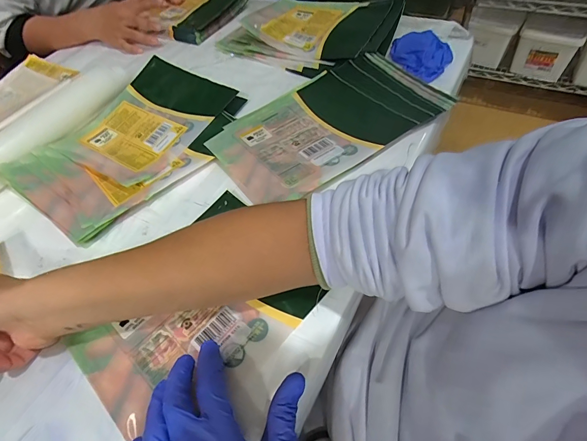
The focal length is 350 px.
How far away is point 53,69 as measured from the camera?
64.6 centimetres

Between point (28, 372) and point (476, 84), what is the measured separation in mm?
1742

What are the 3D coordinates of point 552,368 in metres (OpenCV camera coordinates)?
(0.134, 0.076, 0.178)

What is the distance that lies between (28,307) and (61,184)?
229 millimetres

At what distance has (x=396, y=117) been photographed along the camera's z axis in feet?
1.522

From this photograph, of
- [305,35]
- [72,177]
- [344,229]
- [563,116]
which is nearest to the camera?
[344,229]

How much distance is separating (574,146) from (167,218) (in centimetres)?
38.2

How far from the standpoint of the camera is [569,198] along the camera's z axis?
169 mm

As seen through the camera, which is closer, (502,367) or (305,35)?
(502,367)

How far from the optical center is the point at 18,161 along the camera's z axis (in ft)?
1.498

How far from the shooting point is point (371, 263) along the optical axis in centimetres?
24.3

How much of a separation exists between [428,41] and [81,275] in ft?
1.824

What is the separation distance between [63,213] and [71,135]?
6.27 inches

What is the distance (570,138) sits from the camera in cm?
18.7

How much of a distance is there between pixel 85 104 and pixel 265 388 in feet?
1.624

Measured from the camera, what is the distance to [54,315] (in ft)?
0.897

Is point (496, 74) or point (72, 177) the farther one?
point (496, 74)

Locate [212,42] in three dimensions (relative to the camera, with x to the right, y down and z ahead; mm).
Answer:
(-153, -335, 651)

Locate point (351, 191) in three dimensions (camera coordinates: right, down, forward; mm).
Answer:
(44, -22, 262)

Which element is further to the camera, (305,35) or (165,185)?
(305,35)

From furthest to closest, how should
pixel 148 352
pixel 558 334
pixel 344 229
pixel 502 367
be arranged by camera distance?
pixel 148 352 > pixel 344 229 > pixel 502 367 > pixel 558 334

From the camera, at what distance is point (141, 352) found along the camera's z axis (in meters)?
0.320

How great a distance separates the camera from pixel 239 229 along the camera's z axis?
266mm
